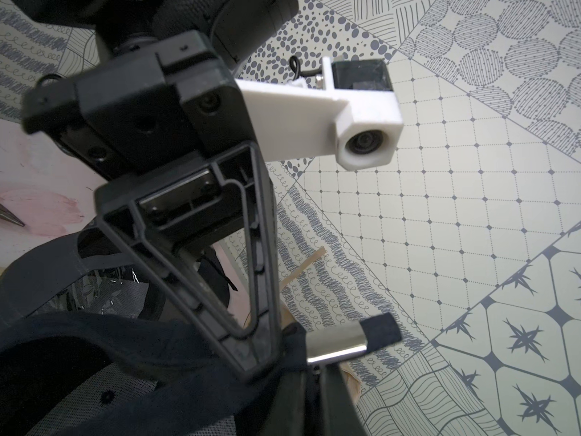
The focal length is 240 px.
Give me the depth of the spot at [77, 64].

~56 centimeters

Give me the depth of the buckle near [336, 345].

~7 centimeters

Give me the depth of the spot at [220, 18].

~14 centimeters

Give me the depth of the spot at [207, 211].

~11 centimeters

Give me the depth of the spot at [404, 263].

~45 centimeters

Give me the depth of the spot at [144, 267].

~9 centimeters

